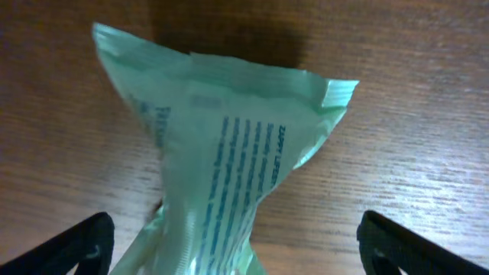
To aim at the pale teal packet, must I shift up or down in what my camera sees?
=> Up
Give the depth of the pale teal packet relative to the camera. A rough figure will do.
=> 79 mm
